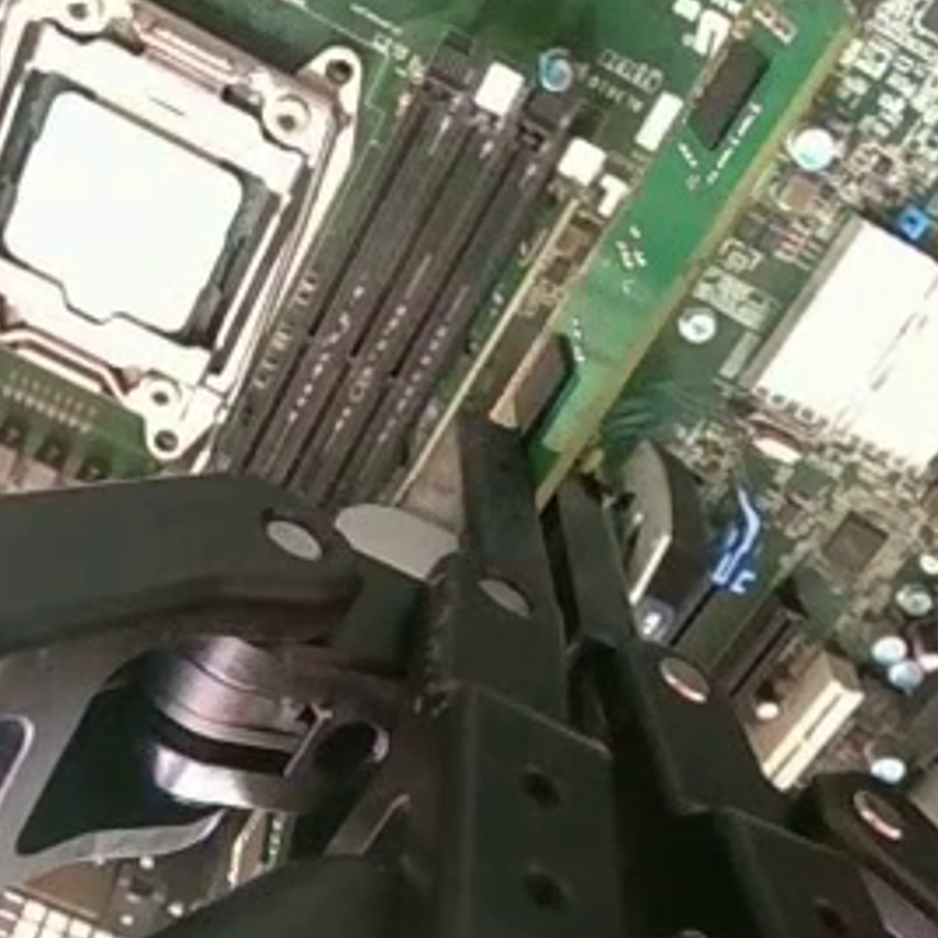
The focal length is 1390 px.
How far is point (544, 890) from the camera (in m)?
0.087
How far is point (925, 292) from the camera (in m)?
0.287
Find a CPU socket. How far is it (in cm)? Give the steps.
Position in the image: (145, 180)
Edge pixels: (38, 363), (200, 34)
Size in the image = √((200 - 38)² + (363 - 34)²) = 367 px
Physical size ≈ 8.2 cm
Depth = focal length × physical size / size in the image = 1390 × 8.2 / 367 = 31.1 cm
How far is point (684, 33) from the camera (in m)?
0.275
